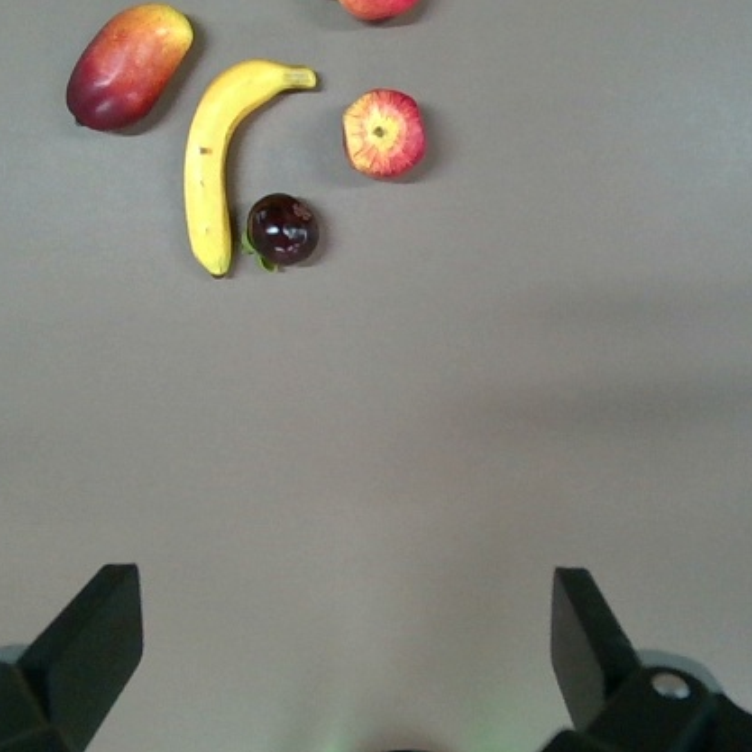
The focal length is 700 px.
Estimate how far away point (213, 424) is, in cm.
65.4
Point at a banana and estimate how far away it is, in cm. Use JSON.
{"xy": [246, 87], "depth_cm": 57.2}
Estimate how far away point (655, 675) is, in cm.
10.8
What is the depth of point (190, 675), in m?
0.700
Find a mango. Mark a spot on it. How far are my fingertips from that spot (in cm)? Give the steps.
Where the fingertips would meet: at (346, 604), depth ≈ 16.4 cm
Mango: at (125, 69), depth ≈ 55.3 cm
Forward = object depth - fingertip depth = 55.3 - 16.4 = 38.9 cm
Right of the fingertips ≈ -20.0 cm
Down from the fingertips ≈ -27.7 cm
Distance = √(forward² + right² + down²) = √(38.9² + (-20.0)² + (-27.7)²) = 51.8 cm
